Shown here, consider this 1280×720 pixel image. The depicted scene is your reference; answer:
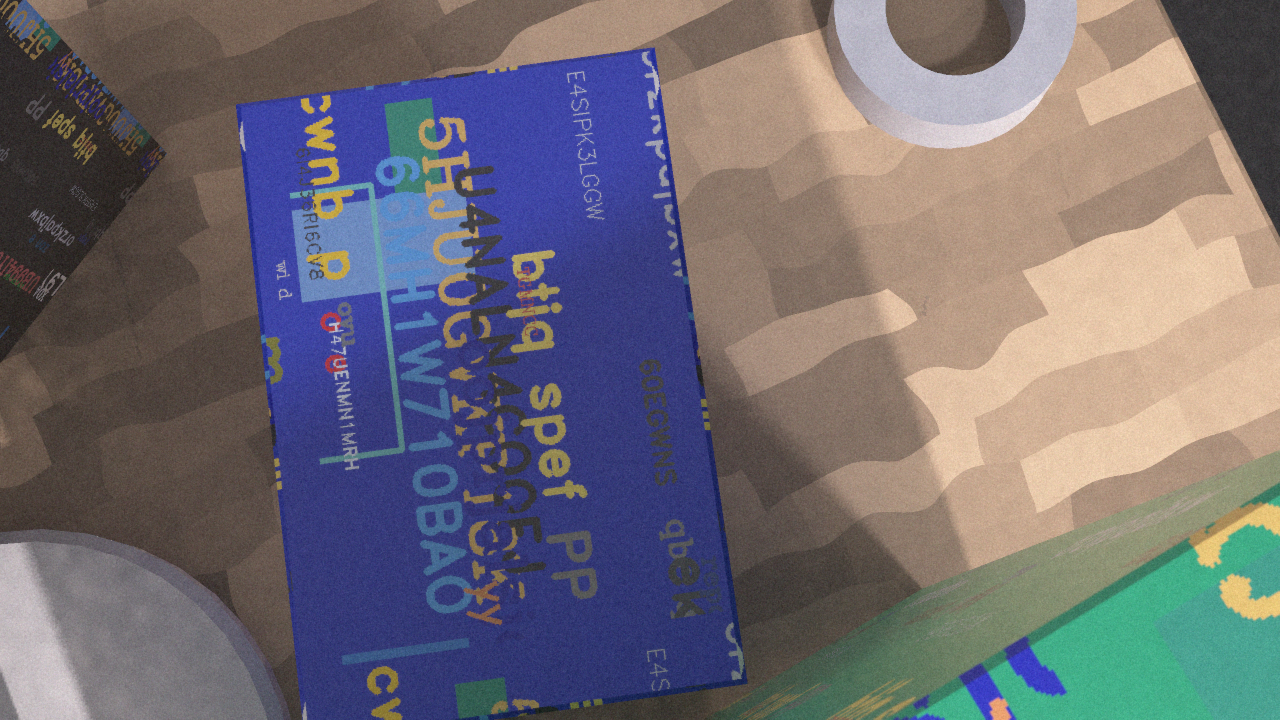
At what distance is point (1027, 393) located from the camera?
0.45 m

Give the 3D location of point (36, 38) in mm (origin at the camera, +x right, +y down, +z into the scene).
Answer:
(-115, -61, 371)

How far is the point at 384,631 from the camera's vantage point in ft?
0.87

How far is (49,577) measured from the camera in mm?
431

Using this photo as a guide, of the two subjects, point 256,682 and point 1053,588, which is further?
point 256,682

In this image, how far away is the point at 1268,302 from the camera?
0.45 m

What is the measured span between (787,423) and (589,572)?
0.614ft

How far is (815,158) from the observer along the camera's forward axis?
18.10 inches

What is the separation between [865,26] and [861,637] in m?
0.15

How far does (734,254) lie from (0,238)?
16.3cm

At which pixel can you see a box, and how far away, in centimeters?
[487,395], 27.1 centimeters

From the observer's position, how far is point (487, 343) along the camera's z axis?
27.3 cm

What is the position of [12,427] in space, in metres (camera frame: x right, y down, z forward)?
(-0.145, 0.016, 0.451)

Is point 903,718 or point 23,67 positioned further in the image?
point 23,67

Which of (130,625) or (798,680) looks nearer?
(798,680)

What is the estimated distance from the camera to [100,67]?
465 mm

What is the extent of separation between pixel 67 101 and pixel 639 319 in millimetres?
178

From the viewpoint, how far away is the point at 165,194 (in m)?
0.46
